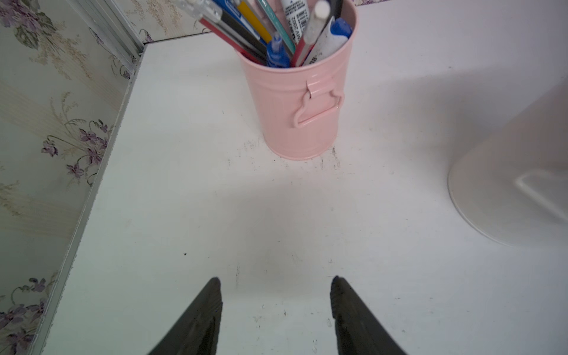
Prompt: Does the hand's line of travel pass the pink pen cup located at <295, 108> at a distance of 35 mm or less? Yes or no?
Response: no

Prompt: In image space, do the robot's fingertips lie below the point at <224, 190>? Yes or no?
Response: Yes.

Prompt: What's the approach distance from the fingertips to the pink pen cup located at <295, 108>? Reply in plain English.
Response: Ignoring sideways offset, the pink pen cup located at <295, 108> is ahead of the fingertips along the tool axis by 3.8 in.

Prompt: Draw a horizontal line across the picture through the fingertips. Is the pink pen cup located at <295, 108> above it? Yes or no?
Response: Yes.

